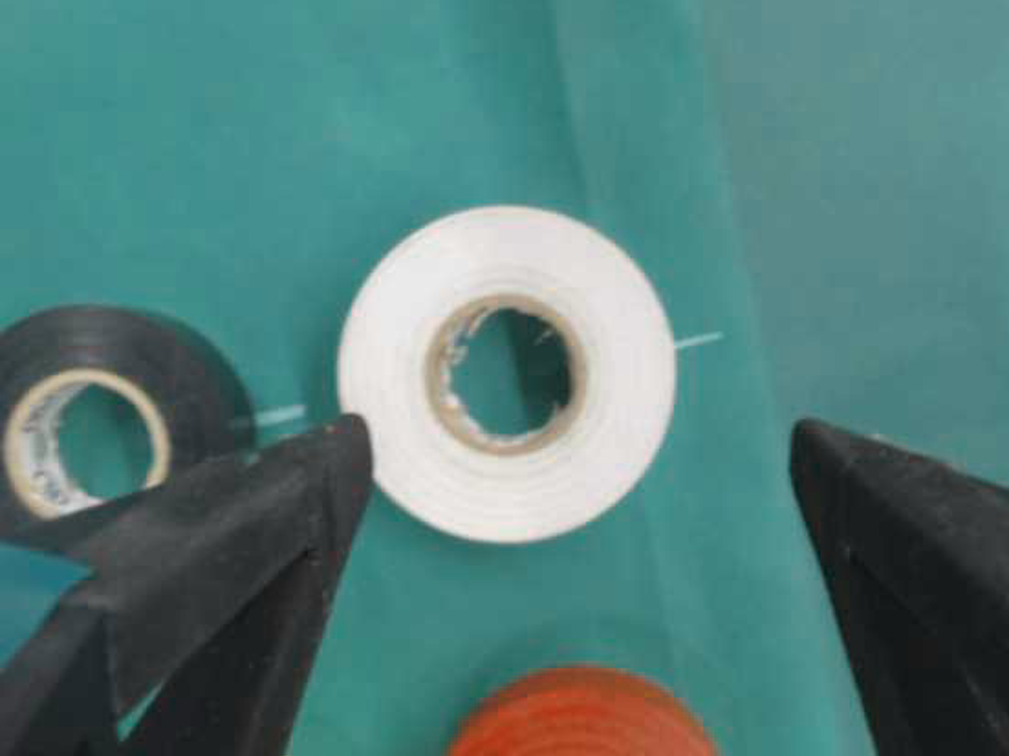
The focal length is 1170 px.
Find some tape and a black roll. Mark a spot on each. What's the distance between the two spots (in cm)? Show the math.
Tape: at (482, 486), depth ~ 26.8 cm
Black roll: at (63, 350), depth ~ 26.9 cm
Gap across the image ~ 10.2 cm
Depth gap = 26.9 - 26.8 = 0.1 cm
Straight-line distance = sqrt(gap across the image**2 + depth gap**2) = sqrt(10.2**2 + 0.1**2) = 10.2 cm
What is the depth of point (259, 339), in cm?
28.8
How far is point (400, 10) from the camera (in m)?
0.28
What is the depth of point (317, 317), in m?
0.29
